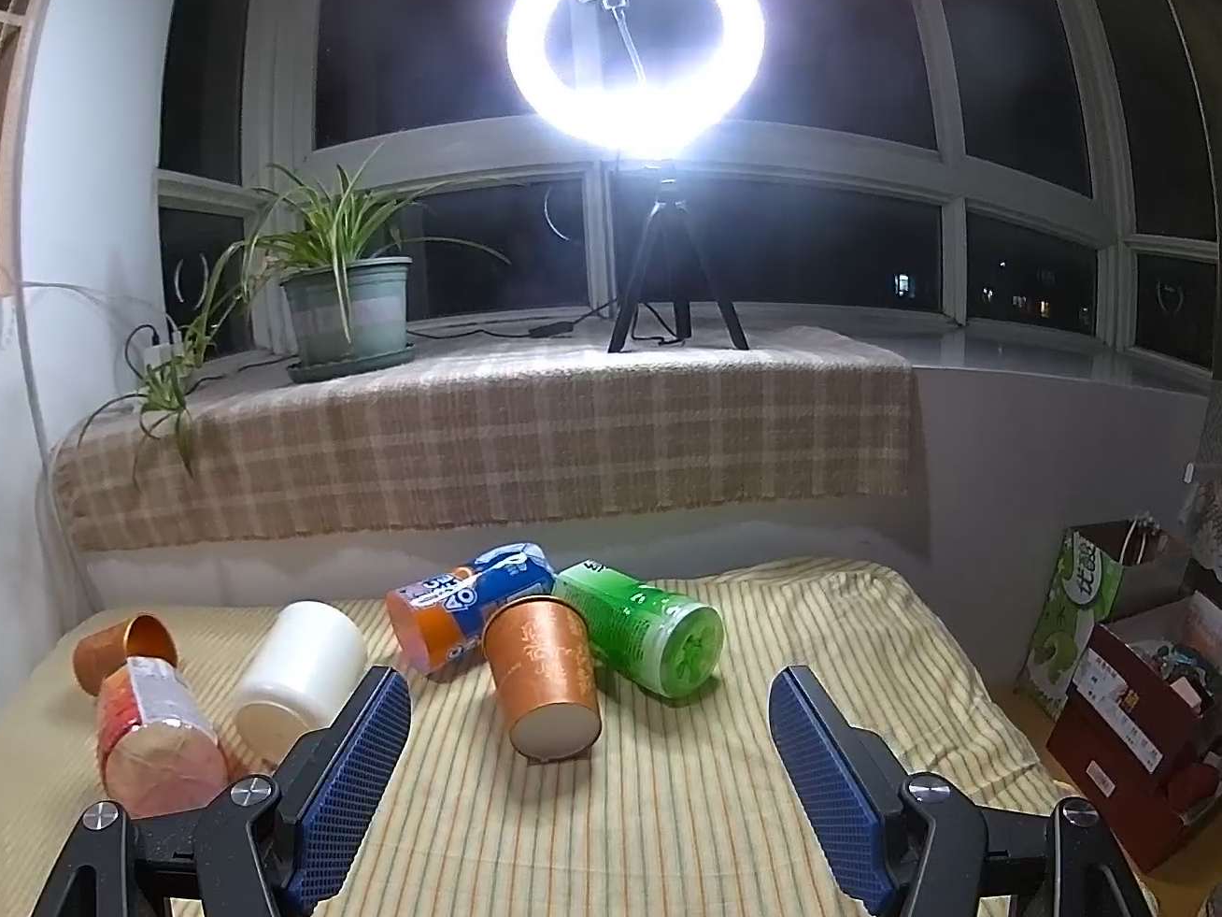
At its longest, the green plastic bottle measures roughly 0.123 m.
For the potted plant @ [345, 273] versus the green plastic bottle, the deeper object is the potted plant.
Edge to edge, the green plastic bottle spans 0.059 m.
